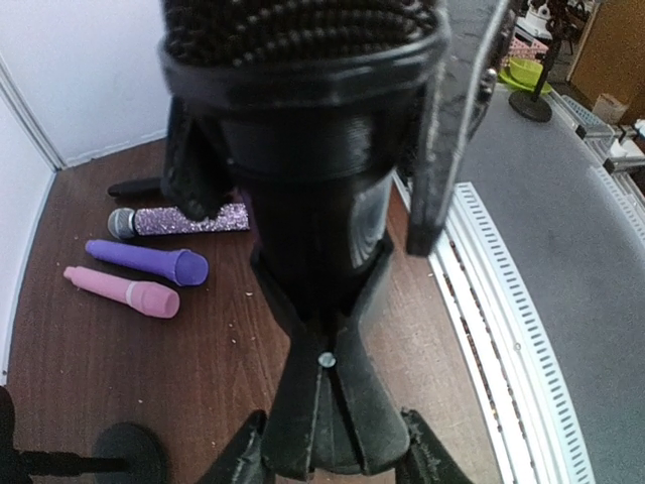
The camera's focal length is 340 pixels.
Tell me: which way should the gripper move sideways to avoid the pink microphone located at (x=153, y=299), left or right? Right
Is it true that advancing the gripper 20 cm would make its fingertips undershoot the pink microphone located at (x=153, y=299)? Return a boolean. True
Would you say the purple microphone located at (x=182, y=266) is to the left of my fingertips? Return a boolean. True
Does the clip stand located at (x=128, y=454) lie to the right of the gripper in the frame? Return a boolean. False
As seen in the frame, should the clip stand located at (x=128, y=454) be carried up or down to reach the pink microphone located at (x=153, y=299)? Up
